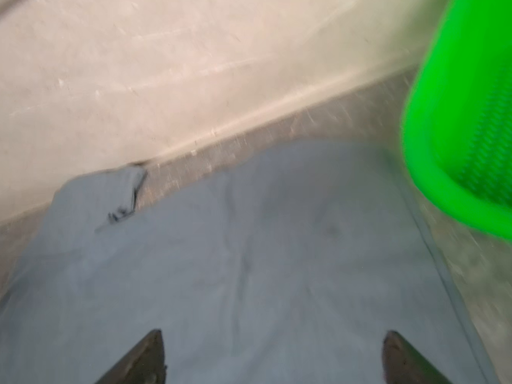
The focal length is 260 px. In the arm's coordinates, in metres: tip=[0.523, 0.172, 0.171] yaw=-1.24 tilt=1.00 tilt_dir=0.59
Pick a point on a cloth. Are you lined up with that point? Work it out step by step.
Cloth: pixel (276, 265)
Where the gripper would land if lowered vertically: (338, 339)
Gap right in the image ≈ -0.055 m
Gap up in the image ≈ 0.063 m
Image right, in the arm's axes = (cos(yaw), sin(yaw)) = (cos(-1.24), sin(-1.24)) = (0.325, -0.946)
Image up, in the arm's axes = (-sin(yaw), cos(yaw)) = (0.946, 0.325)
Move = gap right × image right + gap up × image up = -0.055 × (0.325, -0.946) + 0.063 × (0.946, 0.325) = (0.042, 0.073) m
Target = tip + move = (0.523, 0.172) + (0.042, 0.073) = (0.565, 0.245) m
Length of the move = √(0.042² + 0.073²) = 0.084 m
Lined up (within 0.02 m)? 0.084 ≥ 0.02, so no
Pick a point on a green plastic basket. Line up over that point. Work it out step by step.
Green plastic basket: pixel (477, 138)
Where the gripper would land if lowered vertically: (338, 339)
Gap right in the image ≈ 0.147 m
Gap up in the image ≈ 0.152 m
Image right, in the arm's axes = (cos(yaw), sin(yaw)) = (cos(-1.24), sin(-1.24)) = (0.325, -0.946)
Image up, in the arm's axes = (-sin(yaw), cos(yaw)) = (0.946, 0.325)
Move = gap right × image right + gap up × image up = 0.147 × (0.325, -0.946) + 0.152 × (0.946, 0.325) = (0.192, -0.090) m
Target = tip + move = (0.523, 0.172) + (0.192, -0.090) = (0.715, 0.082) m
Length of the move = √(0.192² + (-0.090)²) = 0.212 m
Lined up to begin with (within 0.02 m)? 0.212 ≥ 0.02, so no
